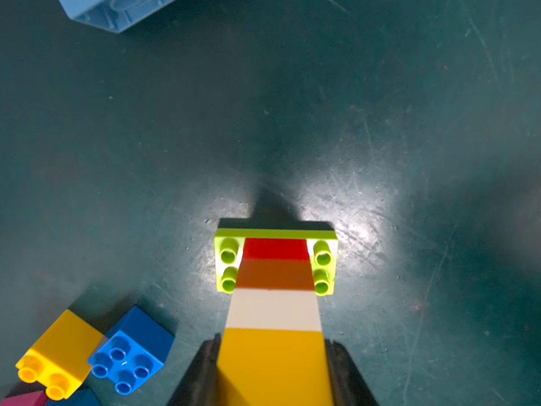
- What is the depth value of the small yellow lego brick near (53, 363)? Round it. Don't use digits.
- fifteen centimetres
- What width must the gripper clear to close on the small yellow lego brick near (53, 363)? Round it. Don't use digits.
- three centimetres
